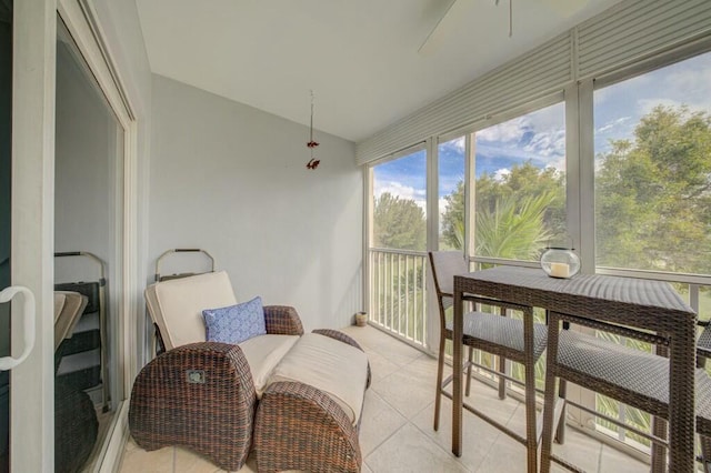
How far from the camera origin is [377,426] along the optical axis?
1698 millimetres

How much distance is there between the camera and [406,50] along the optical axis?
1.82 meters

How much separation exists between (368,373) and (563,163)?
2079 millimetres

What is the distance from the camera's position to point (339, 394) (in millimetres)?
1413

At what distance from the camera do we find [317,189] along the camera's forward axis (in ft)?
10.4

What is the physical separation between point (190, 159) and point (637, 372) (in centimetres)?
323

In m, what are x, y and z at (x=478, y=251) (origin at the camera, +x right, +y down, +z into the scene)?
(1.10, 0.13, 2.26)

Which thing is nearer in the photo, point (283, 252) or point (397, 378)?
point (397, 378)

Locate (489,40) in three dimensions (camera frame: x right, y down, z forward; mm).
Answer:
(904, -1325, 1704)

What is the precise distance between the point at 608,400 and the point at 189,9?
11.9 feet

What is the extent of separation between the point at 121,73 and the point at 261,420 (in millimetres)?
1997

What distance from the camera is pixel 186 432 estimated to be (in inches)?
54.2

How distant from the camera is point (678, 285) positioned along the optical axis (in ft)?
4.51

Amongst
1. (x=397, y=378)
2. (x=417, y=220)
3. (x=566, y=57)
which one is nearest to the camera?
(x=566, y=57)

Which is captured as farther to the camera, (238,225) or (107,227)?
(238,225)

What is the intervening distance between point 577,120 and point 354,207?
2405mm

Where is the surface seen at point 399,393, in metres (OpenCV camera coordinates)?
(0.36, 1.27, 2.04)

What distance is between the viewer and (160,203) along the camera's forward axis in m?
2.20

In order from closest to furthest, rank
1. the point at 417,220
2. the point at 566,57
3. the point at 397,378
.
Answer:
1. the point at 566,57
2. the point at 397,378
3. the point at 417,220

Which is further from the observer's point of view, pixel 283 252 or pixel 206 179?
pixel 283 252

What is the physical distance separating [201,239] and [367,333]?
218cm

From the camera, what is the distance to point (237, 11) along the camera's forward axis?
1554 millimetres

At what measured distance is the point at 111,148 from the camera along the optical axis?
157 cm
